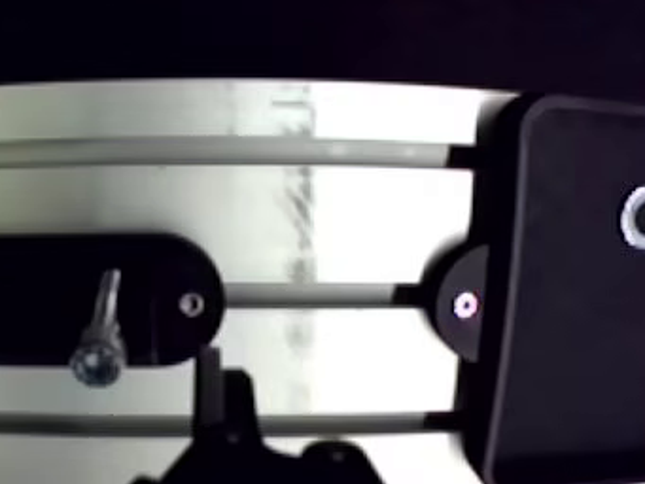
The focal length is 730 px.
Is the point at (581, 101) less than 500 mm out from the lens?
Yes.
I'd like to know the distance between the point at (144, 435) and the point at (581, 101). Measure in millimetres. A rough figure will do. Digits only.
198
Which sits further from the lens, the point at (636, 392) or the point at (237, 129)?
point at (636, 392)
